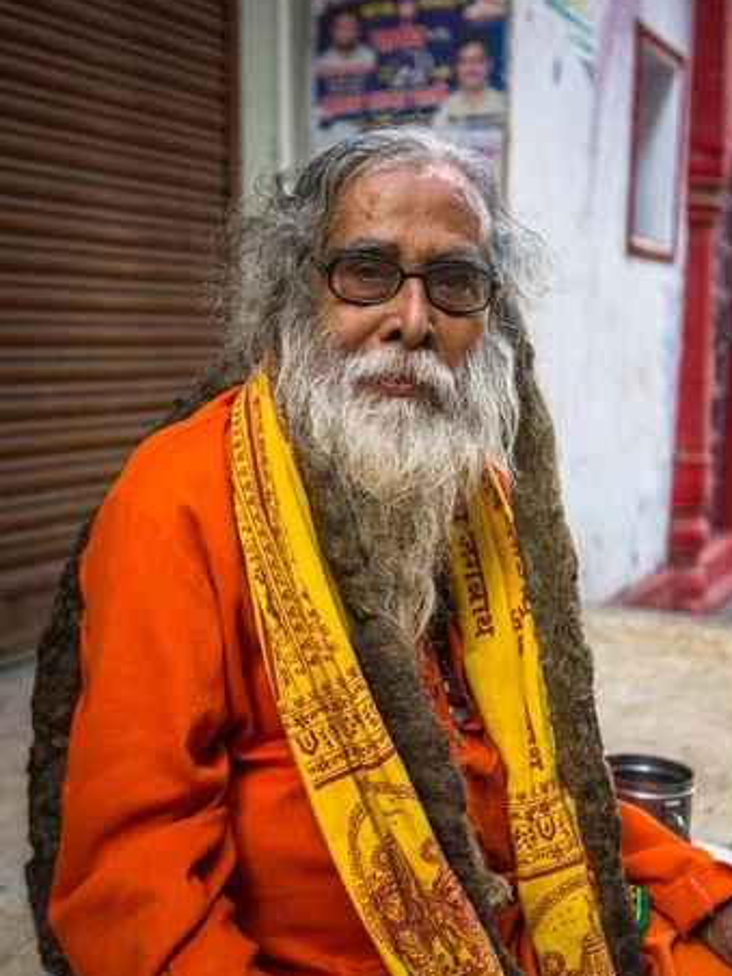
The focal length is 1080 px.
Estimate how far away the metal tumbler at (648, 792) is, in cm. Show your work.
Edges: (608, 756), (692, 811)
Physical size ~ 21.9 cm
Apparent size = sqrt((692 - 608)**2 + (811 - 756)**2) = 100 px
Depth = focal length * physical size / apparent size = 1080 * 21.9 / 100 = 236.5 cm
